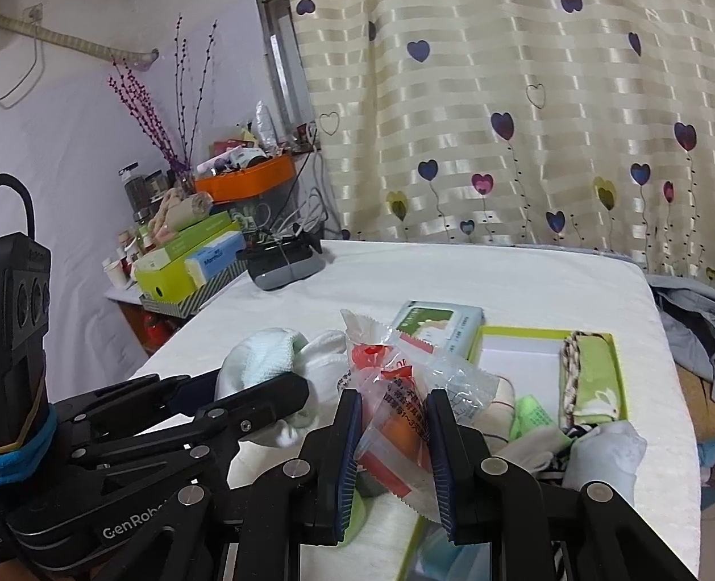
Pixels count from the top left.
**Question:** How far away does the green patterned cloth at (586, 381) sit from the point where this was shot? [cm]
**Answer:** 25.4 cm

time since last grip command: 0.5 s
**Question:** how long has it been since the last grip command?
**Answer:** 0.5 s

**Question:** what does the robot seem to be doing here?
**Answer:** it seems to be picking up or putting down a plastic package at a box of cloth items.

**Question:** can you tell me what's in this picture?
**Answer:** a black robot gripper is holding a clear plastic package over a white-covered surface with an open box of cloth items, with a cluttered shelf and a heart-patterned curtain behind.

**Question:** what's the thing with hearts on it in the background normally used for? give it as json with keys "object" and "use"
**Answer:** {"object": "curtain", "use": "covering a window to block light and give privacy"}

